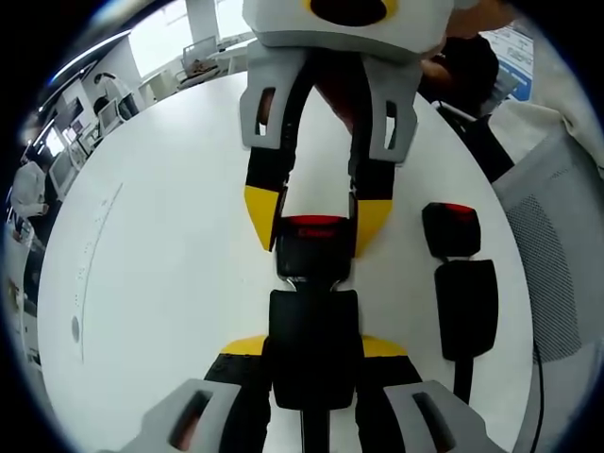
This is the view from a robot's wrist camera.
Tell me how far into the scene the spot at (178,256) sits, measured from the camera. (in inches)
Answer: approximately 5.8 inches
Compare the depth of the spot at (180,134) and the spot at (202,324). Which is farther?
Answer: the spot at (180,134)
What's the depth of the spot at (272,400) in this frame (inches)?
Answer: approximately 3.9 inches
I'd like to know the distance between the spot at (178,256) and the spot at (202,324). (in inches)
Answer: approximately 2.5 inches
